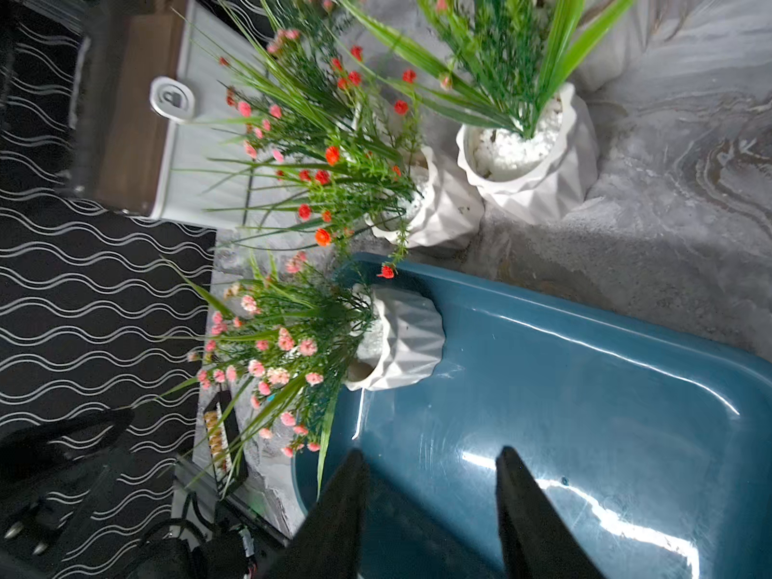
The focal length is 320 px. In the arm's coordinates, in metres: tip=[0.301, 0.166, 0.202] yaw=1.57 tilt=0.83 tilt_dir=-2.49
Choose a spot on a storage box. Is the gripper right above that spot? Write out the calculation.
Storage box: at (635, 400)
Going straight down, the gripper lands at: (572, 390)
Gap right in the picture ≈ 0.042 m
Gap up in the picture ≈ -0.003 m
Picture right, in the arm's axes = (cos(yaw), sin(yaw)) = (cos(1.57), sin(1.57)) = (0.001, 1.000)
Picture up, in the arm's axes = (-sin(yaw), cos(yaw)) = (-1.000, 0.001)
Move = gap right * picture right + gap up * picture up = 0.042 * (0.001, 1.000) + (-0.003) * (-1.000, 0.001) = (0.003, 0.042) m
New position = tip + move = (0.301, 0.166) + (0.003, 0.042) = (0.304, 0.208) m
Distance to move = sqrt(0.003^2 + 0.042^2) = 0.042 m
Lined up (within 0.02 m)? 0.042 >= 0.02, so no
